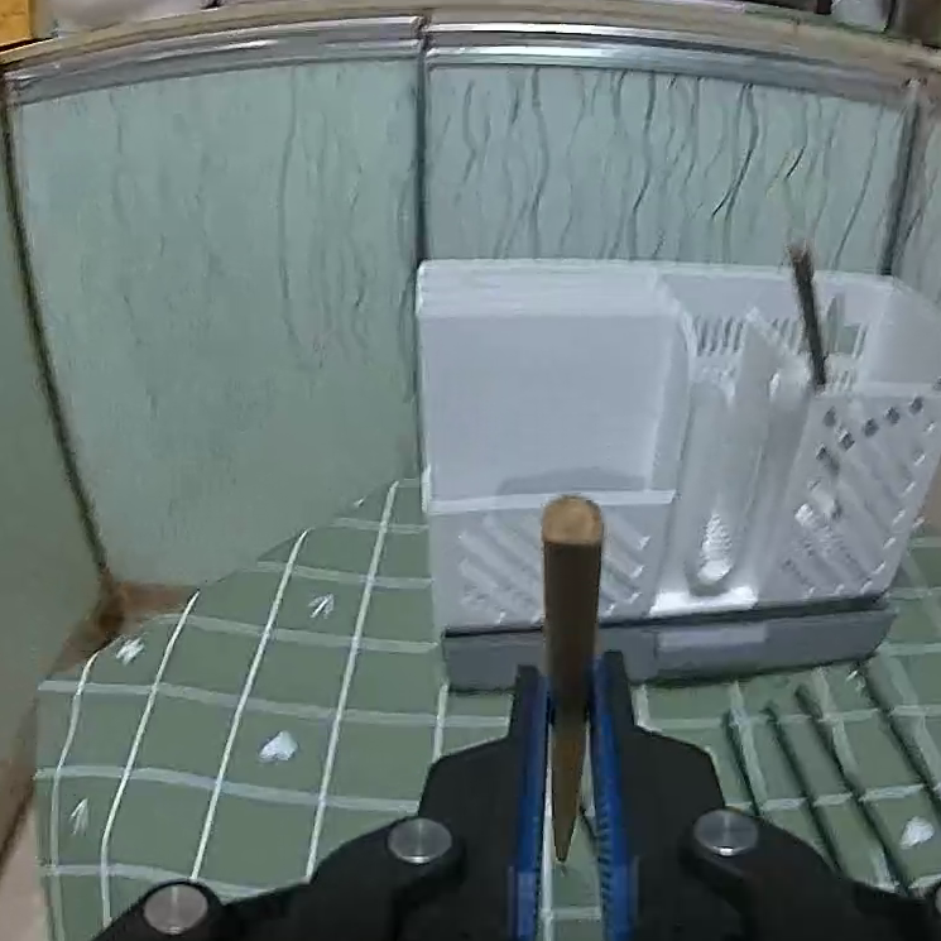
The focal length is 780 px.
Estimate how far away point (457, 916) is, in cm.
7.1
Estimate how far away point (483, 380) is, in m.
0.304
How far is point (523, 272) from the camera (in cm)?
32.5
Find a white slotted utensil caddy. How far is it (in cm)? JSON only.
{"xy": [656, 390], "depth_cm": 30.8}
